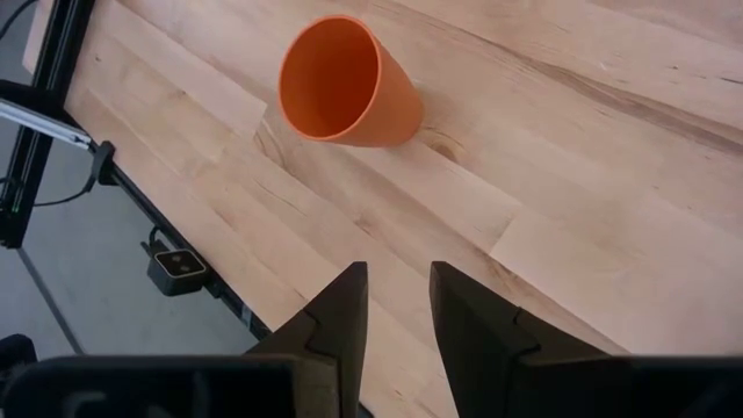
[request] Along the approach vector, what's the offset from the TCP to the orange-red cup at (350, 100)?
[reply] 22.9 cm
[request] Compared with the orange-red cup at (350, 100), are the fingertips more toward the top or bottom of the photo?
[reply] bottom
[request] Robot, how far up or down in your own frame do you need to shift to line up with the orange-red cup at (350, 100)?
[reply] up by 3.3 cm
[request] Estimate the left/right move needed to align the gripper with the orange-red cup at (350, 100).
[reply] left by 2.5 cm
